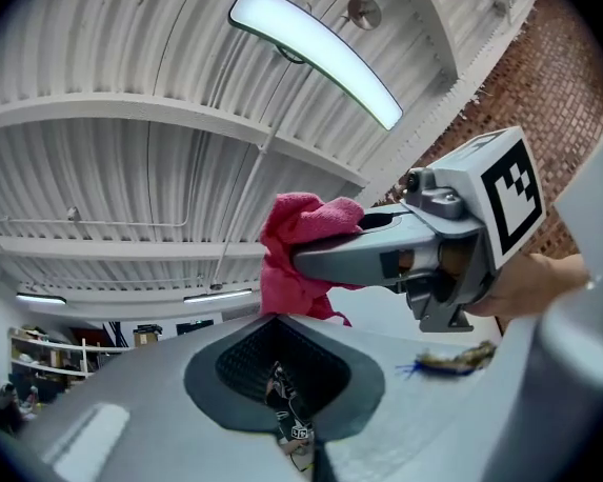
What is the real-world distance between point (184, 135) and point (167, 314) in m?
2.85

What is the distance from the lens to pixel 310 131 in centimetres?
113.1

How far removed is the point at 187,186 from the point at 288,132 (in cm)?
92.7

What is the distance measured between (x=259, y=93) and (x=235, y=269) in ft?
8.32

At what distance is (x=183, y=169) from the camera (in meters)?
0.96

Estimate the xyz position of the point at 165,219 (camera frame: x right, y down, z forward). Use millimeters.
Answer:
(-1289, -198, 1216)

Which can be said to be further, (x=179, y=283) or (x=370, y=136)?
(x=179, y=283)

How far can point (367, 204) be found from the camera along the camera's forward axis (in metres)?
1.70

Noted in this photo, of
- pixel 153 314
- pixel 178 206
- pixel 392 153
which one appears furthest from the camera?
pixel 153 314

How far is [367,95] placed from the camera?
0.65m

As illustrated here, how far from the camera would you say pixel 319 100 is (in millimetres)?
930

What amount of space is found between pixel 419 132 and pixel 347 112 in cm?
79.4

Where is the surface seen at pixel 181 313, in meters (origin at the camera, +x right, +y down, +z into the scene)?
(-2.111, 1.311, 2.276)

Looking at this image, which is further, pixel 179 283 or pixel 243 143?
pixel 179 283

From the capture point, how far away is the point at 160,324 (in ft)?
6.74

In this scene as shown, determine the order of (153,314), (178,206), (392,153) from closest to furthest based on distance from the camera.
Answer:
1. (178,206)
2. (392,153)
3. (153,314)

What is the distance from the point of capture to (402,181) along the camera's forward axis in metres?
1.39

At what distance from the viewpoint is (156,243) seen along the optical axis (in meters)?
1.34

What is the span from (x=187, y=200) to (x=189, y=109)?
81.4 cm

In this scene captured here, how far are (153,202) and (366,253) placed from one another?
163.0 cm

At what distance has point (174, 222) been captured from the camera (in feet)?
4.24

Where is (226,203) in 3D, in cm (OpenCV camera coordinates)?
(-71.8, -36.0, 141.5)

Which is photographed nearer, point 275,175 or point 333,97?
point 333,97
